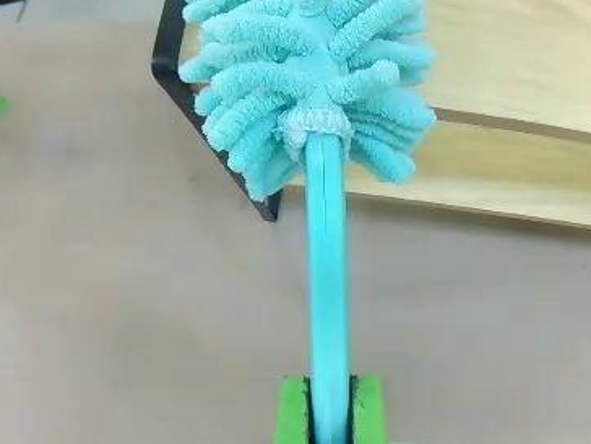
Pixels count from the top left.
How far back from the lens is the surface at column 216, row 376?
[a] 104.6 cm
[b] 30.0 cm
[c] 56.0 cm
c

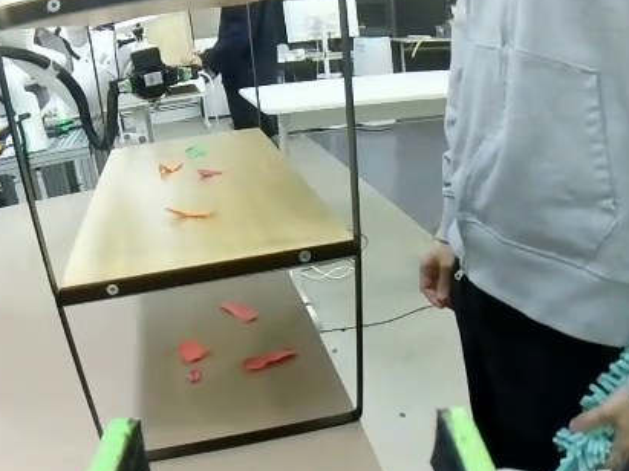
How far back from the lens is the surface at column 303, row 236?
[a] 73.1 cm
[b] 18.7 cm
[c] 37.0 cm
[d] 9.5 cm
c

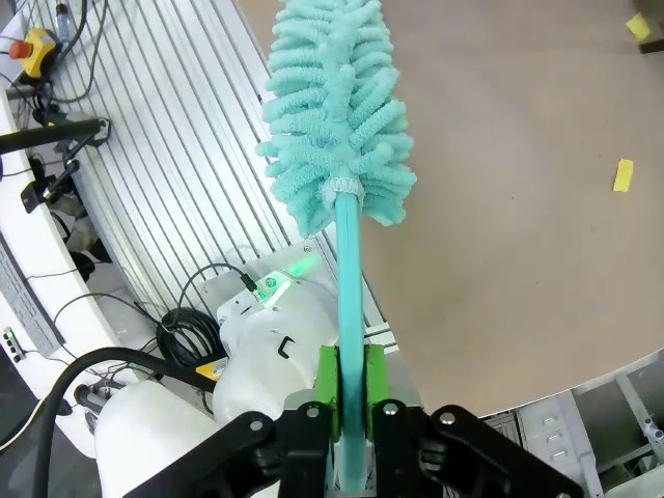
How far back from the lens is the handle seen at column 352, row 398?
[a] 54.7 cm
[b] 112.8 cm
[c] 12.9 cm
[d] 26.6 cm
c

